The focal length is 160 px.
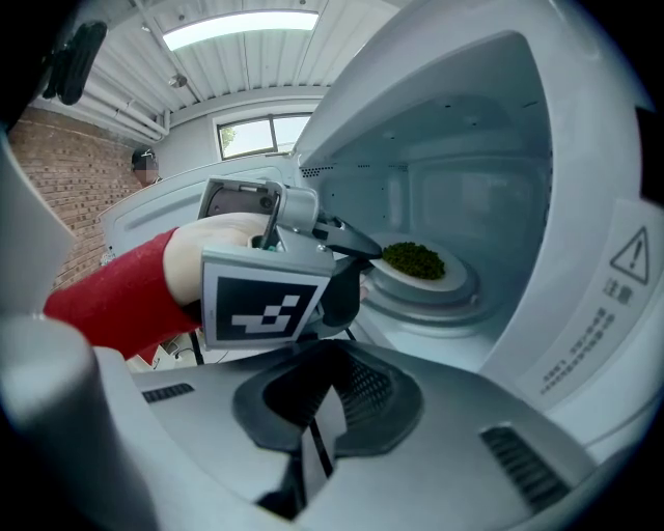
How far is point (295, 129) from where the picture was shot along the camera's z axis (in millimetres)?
1591

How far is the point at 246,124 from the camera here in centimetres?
137.5

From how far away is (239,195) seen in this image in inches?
4.32

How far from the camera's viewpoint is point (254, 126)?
1.417 meters

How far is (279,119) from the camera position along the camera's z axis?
148.2 centimetres

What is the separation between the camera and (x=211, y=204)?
0.108m

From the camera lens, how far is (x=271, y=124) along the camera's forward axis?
4.831 ft

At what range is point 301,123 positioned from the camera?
1586 mm

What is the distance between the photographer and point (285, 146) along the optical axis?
1649 millimetres
